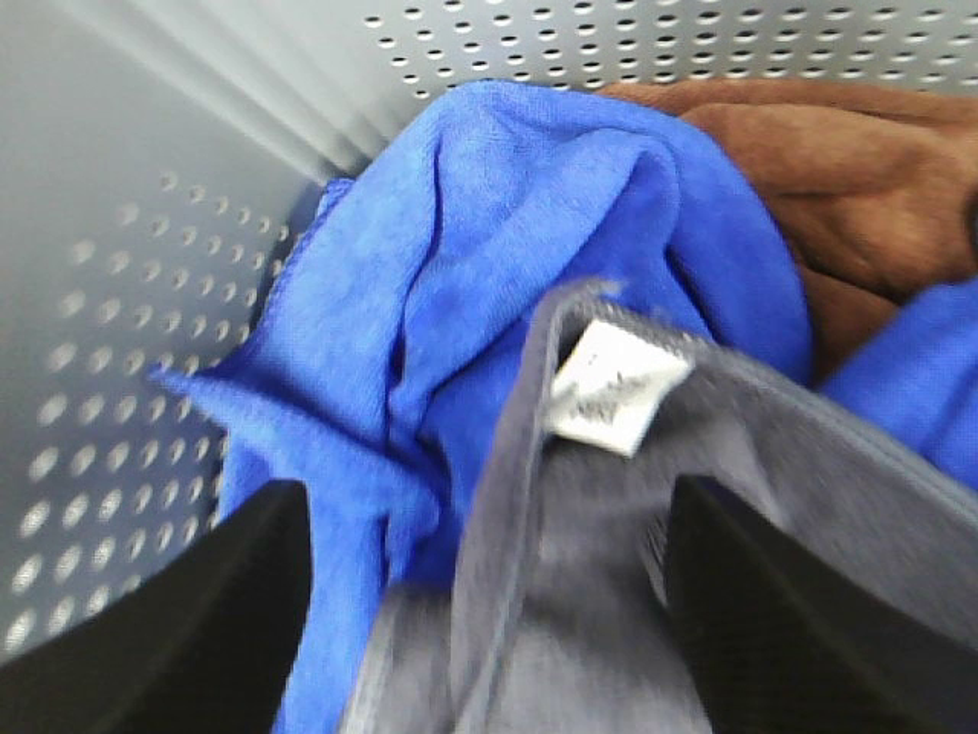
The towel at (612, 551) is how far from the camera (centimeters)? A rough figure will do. 16 centimeters
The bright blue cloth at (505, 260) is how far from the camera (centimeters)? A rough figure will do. 19 centimeters
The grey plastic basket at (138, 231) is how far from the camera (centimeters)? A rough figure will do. 16 centimeters
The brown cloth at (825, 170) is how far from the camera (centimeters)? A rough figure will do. 21 centimeters
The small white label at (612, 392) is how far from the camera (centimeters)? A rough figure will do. 17 centimeters
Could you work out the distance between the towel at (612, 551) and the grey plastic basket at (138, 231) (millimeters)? 124 millimeters
